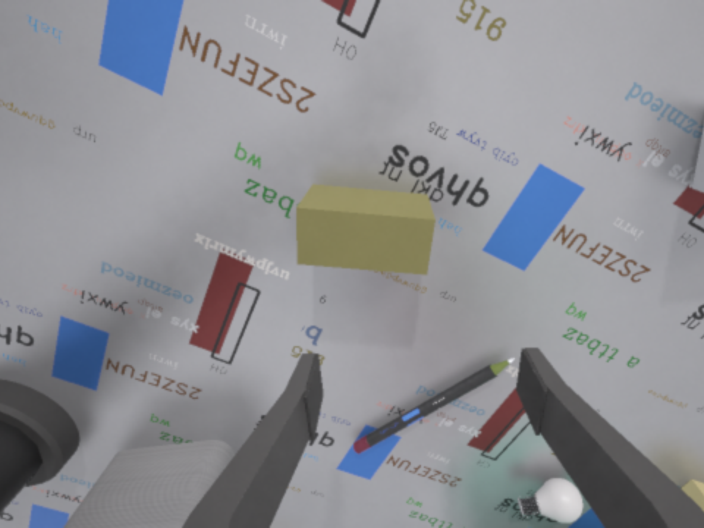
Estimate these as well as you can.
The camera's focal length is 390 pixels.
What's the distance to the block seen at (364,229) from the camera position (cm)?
17.3 centimetres

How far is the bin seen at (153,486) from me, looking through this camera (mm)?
276 millimetres

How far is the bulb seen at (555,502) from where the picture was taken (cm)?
27.3 centimetres

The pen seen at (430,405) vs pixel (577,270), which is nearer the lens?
pixel (577,270)

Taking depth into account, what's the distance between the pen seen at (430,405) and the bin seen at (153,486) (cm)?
19.6 centimetres

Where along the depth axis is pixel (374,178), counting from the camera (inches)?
8.0 inches

